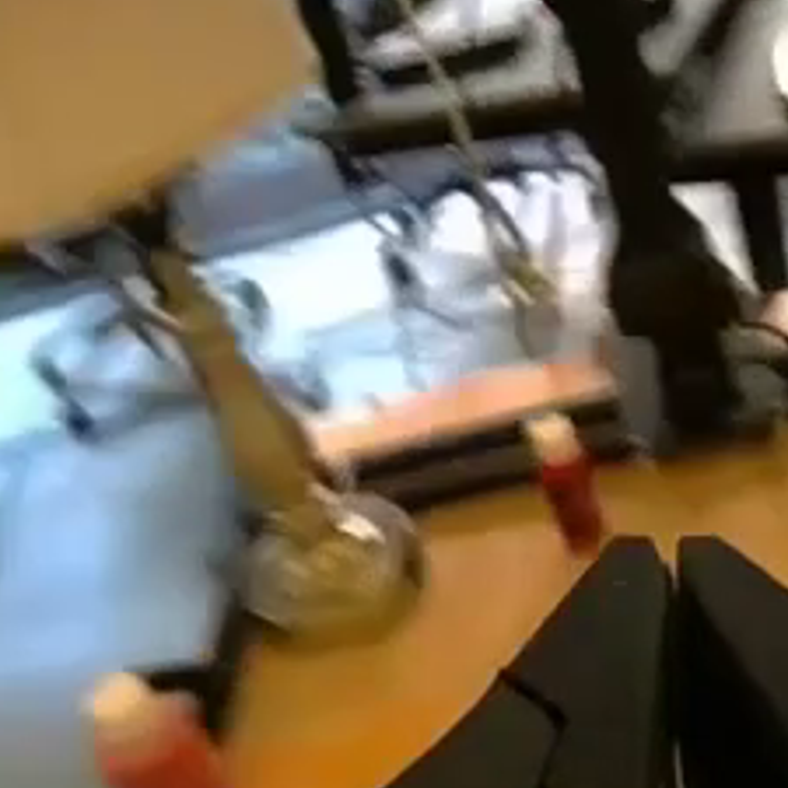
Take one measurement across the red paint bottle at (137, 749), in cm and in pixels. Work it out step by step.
Actual size ≈ 5.0 cm
Edge pixels: (98, 759), (203, 733)
Size in the image = √((203 − 98)² + (759 − 733)²) = 108 px
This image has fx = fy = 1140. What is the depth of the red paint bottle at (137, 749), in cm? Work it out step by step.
Distance = focal length × actual size ÷ size in the image = 1140 × 5.0 ÷ 108 = 52.8 cm
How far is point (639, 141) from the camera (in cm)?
76.0
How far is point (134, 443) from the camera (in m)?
2.847
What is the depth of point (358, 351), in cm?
292.1
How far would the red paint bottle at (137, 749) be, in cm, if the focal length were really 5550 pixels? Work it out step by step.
Distance = focal length × actual size ÷ size in the image = 5550 × 5.0 ÷ 108 = 256.9 cm
